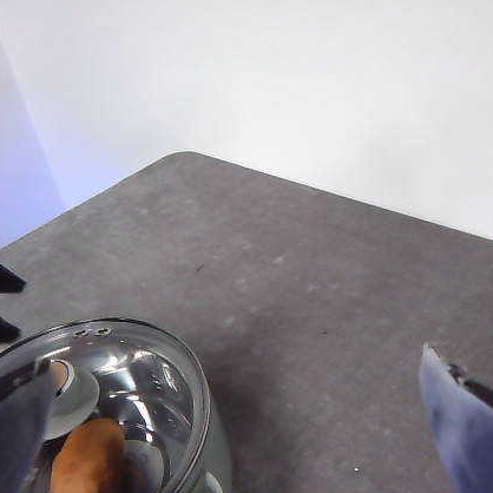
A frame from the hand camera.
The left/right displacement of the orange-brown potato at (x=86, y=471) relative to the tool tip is 13 centimetres to the left.
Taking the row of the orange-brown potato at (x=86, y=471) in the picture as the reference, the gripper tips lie above it.
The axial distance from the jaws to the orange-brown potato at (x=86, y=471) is 24 centimetres.
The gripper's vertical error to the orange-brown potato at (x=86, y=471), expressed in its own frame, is 24 centimetres down.
